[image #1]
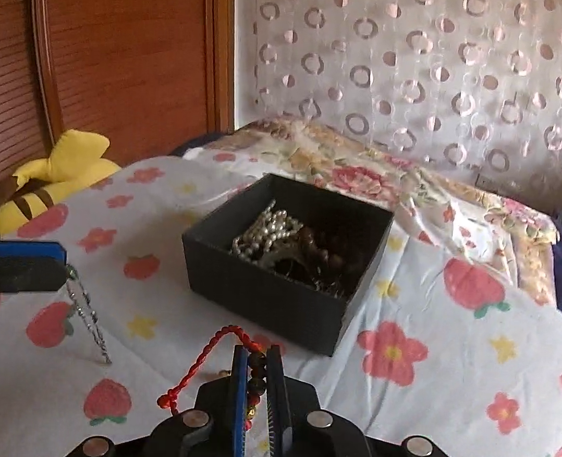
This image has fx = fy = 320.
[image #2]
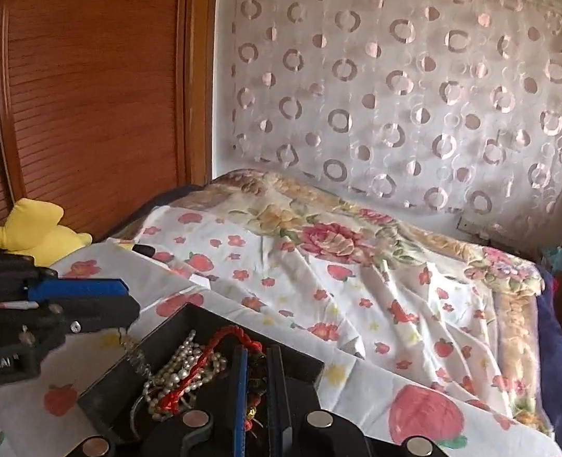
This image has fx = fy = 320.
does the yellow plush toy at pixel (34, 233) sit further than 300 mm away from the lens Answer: Yes
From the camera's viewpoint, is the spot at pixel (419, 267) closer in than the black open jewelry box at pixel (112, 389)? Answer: No
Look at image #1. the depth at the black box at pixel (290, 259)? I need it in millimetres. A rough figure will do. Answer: About 257 mm
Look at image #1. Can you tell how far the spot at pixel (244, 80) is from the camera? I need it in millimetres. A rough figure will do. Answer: About 2150 mm
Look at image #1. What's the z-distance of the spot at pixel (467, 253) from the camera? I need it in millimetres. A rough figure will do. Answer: About 778 mm
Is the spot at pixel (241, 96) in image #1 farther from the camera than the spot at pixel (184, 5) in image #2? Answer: Yes
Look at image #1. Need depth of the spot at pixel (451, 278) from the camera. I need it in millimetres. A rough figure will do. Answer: About 286 mm
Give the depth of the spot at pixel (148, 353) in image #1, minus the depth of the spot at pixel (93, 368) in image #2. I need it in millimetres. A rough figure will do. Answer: -42 mm
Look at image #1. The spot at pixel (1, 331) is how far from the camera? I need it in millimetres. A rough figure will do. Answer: About 188 mm
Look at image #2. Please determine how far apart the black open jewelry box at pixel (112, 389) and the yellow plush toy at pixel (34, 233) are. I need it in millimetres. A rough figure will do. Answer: About 539 mm
